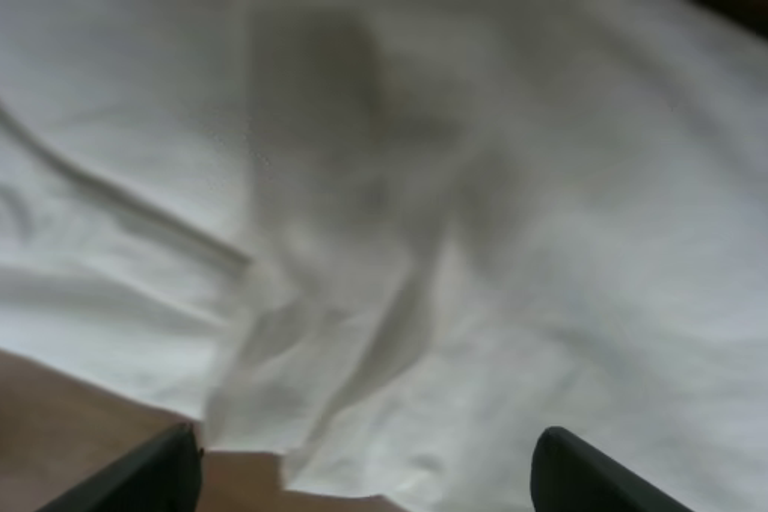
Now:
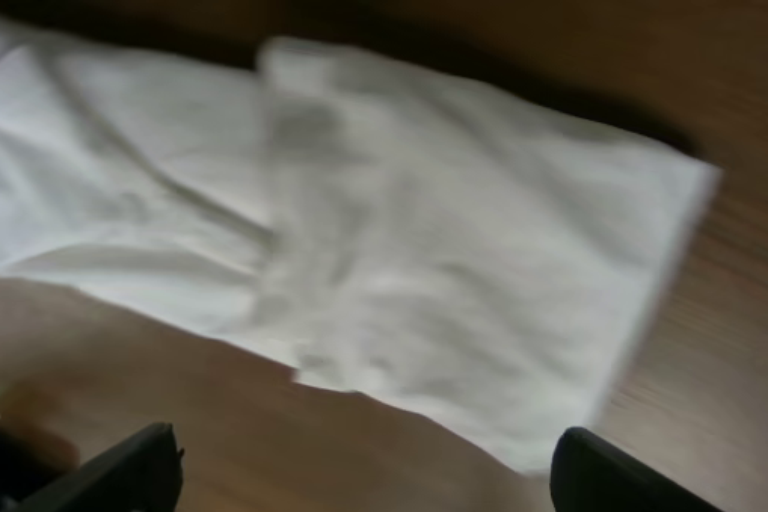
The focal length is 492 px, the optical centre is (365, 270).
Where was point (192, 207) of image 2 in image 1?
[109, 210]
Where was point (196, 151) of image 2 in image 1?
[110, 115]
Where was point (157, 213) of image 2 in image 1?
[54, 218]
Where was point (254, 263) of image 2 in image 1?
[214, 304]
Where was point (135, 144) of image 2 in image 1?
[6, 101]
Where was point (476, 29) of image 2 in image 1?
out of view
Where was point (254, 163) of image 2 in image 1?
[209, 138]
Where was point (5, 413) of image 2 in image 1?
out of view
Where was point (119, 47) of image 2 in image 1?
out of view
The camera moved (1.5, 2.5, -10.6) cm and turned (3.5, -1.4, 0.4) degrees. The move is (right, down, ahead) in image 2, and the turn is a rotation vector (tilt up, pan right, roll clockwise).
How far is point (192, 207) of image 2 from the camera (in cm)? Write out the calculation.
Match in image 1: (109, 210)
Lens distortion: small
Without the rotation = (109, 210) rotated by (-3.5, 1.4, -0.4) degrees = (125, 243)
Shift in x = 125 - 192 = -67 px
Pixels from centre = 125 - 365 = -240 px
Depth = (focal length * move right - pixels from centre * move ahead) / shift = (492 * 1.5 - (-240) * (-10.6)) / (-67) = (738 - 2544) / (-67) = -1806 / (-67) = 27.0 cm
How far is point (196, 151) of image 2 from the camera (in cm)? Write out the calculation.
Match in image 1: (110, 115)
Lens distortion: small
Without the rotation = (110, 115) rotated by (-3.5, 1.4, -0.4) degrees = (128, 151)
Shift in x = 128 - 196 = -68 px
Pixels from centre = 128 - 365 = -237 px
Depth = (focal length * move right - pixels from centre * move ahead) / shift = (492 * 1.5 - (-237) * (-10.6)) / (-68) = (738 - 2512.2) / (-68) = -1774.2 / (-68) = 26.1 cm
